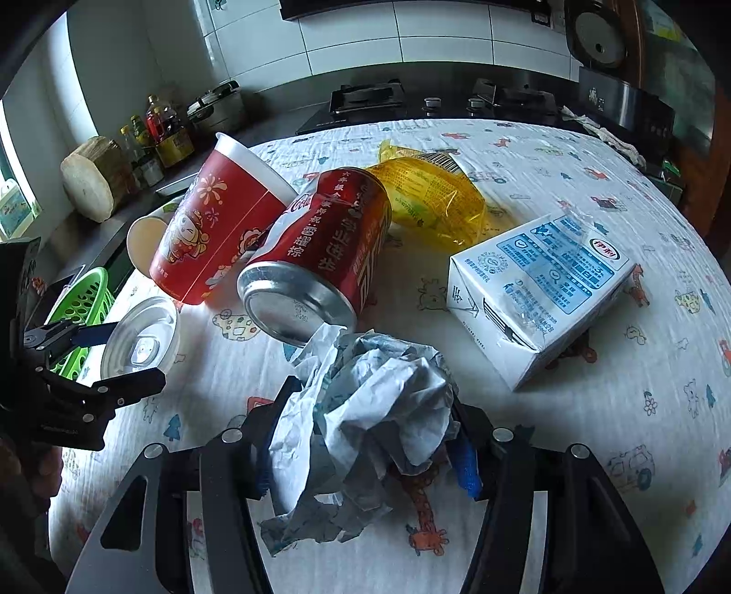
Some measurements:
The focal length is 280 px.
**Question:** Find the depth of the yellow wrapper located at (429, 196). Report lengths in cm. Roughly is fine.
**Answer:** 17cm.

**Question:** Let me know the depth of the spot at (242, 234). Report lengths in cm. Roughly is fine.
**Answer:** 17cm.

**Question:** The spot at (447, 199) is how far from the stove located at (365, 100) (cm)? Roughly is fine.
**Answer:** 66cm.

**Question:** Is the stove located at (365, 100) or is the red cola can located at (329, 246) the farther one from the camera?
**Answer:** The stove.

**Question:** Any idea how far the spot at (312, 278) is from the yellow wrapper located at (429, 196) (cm)? Roughly is fine.
**Answer:** 11cm.

**Question:** Is it more than 9cm from the camera to the spot at (447, 199)? Answer yes or no.
**Answer:** Yes.

**Question:** Can you tell me which is farther away, the spot at (381, 540) or the spot at (237, 353)?
**Answer:** The spot at (237, 353).

